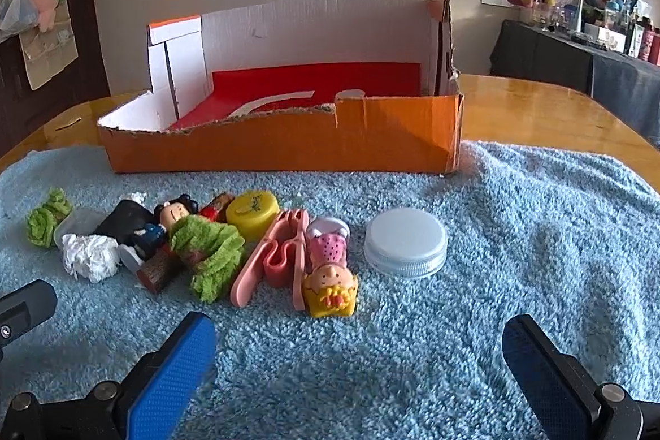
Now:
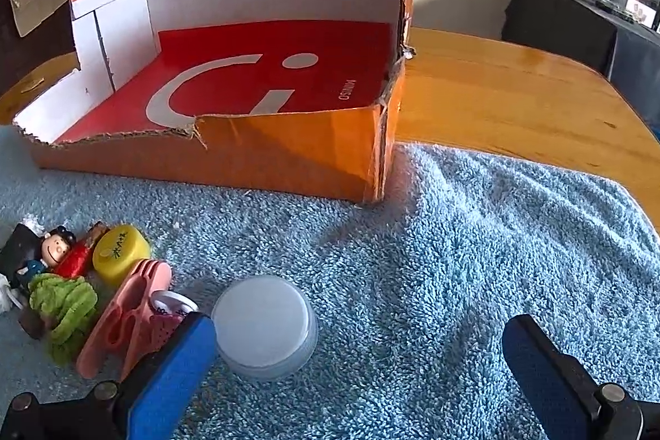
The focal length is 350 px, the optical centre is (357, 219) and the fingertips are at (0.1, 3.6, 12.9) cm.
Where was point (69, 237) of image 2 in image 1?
[192, 204]
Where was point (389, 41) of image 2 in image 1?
[420, 76]
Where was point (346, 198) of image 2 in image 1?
[430, 171]
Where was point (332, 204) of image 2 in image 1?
[422, 175]
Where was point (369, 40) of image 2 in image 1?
[405, 77]
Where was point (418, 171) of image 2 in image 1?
[476, 152]
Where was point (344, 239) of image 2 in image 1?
[441, 192]
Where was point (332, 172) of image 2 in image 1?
[426, 148]
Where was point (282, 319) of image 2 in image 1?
[425, 228]
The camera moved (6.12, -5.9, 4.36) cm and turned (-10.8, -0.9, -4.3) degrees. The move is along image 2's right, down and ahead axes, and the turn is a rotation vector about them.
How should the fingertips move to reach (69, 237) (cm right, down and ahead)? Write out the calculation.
Same point in image 1: (192, 204)
Lens distortion: too large to triangulate
Depth by eye ≈ 13.5 cm
Right of the camera ≈ -14.9 cm
Down from the camera ≈ 0.9 cm
From the fingertips = (right, down, depth) - fingertips = (-14.9, 0.9, 13.5) - (0.1, 3.6, 12.9) = (-15.0, -2.7, 0.6) cm
Between the fingers? no
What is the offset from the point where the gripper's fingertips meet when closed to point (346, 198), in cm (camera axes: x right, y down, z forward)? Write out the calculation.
Same point in image 1: (430, 171)
Lens distortion: small
Corrected for the turn = (430, 171) rotated by (10.8, 0.9, 4.3) degrees = (445, 107)
Disparity in x = 445 - 346 = 99 px
Pixels from centre = 445 - 357 = 88 px
Depth = (focal length · move right - pixels from centre · move ahead) / disparity = (350 · 6.12 - 88 · 4.36) / 99 = (2142 - 383.68) / 99 = 1758.32 / 99 = 17.8 cm
Right of the camera = (x - centre x) · depth / focal length = (346 - 357) · 17.8 / 350 = -0.6 cm
Down from the camera = (y - centre y) · depth / focal length = (198 - 219) · 17.8 / 350 = -1.1 cm
From the fingertips = (right, down, depth) - fingertips = (-0.6, -1.1, 17.8) - (0.1, 3.6, 12.9) = (-0.7, -4.7, 4.9) cm
Between the fingers? no
